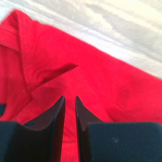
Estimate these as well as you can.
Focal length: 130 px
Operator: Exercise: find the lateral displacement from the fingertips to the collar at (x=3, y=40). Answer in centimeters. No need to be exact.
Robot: Left by 7 centimeters.
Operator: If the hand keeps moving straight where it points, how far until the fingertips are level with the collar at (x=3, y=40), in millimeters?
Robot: 50 millimeters.
